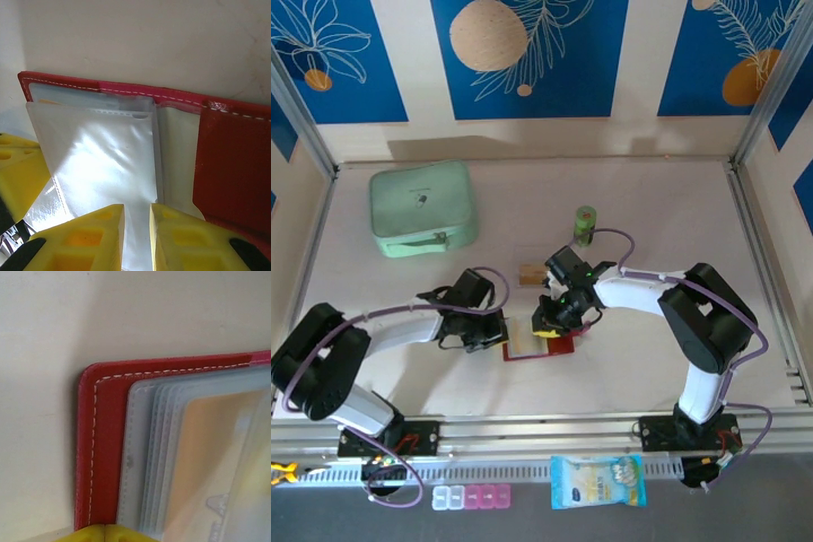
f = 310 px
Euclidean distance the tan credit card at (209, 450) to the spot at (74, 513): 5 centimeters
the tan credit card at (209, 450) distance to camera: 10 centimeters
estimated depth of the spot at (31, 308): 6 centimeters
the spot at (103, 397) depth value: 8 centimeters
which nearer the spot at (262, 448) or the spot at (118, 407): the spot at (118, 407)
